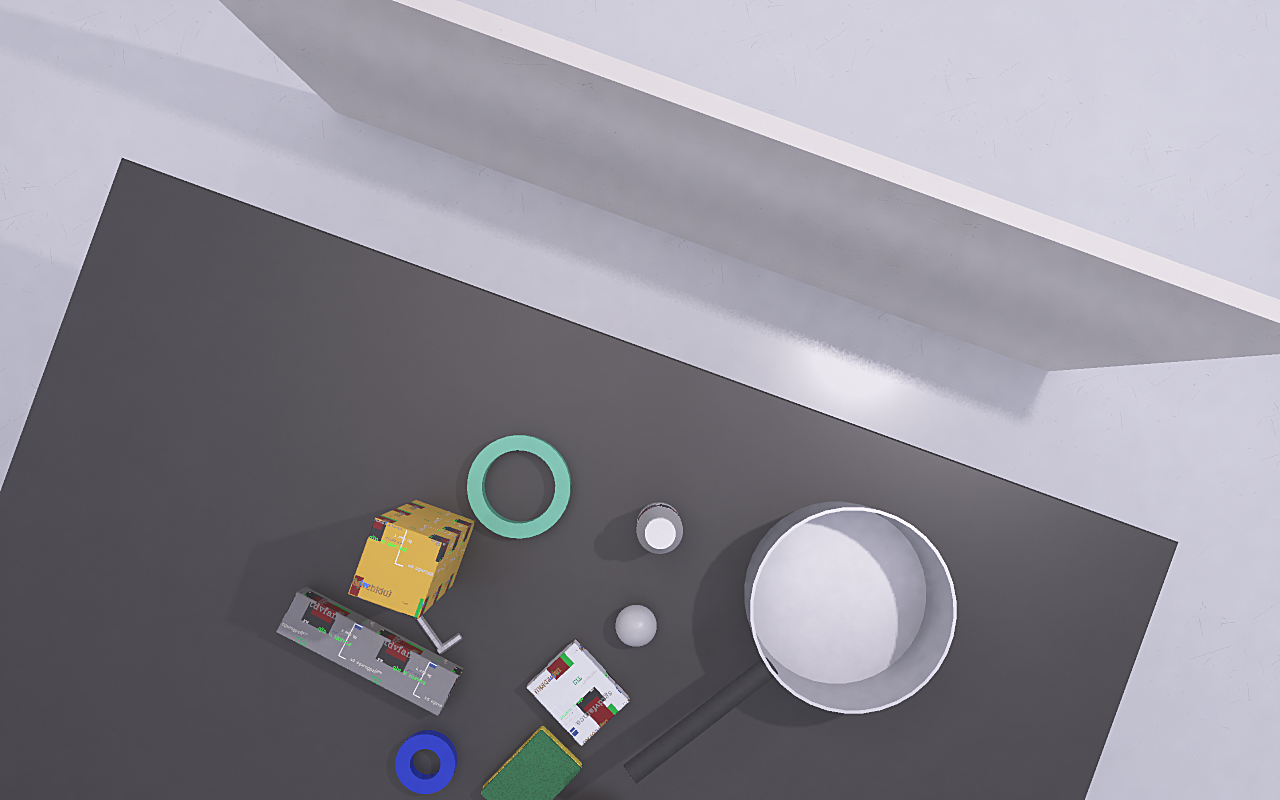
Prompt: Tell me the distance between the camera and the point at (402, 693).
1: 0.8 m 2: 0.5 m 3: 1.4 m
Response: 3

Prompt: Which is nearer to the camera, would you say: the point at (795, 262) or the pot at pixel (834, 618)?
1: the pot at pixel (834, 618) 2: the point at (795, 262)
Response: 1

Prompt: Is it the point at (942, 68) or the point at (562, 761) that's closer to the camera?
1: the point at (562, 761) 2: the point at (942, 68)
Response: 1

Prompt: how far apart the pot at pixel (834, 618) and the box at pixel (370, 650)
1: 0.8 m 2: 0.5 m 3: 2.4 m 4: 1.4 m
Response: 2

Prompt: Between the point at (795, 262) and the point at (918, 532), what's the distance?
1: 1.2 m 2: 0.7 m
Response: 2

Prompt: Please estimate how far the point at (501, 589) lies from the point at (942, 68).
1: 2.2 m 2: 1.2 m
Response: 2

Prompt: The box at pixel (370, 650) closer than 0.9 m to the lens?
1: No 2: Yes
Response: 1

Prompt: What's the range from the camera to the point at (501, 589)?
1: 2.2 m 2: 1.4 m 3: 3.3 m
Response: 2

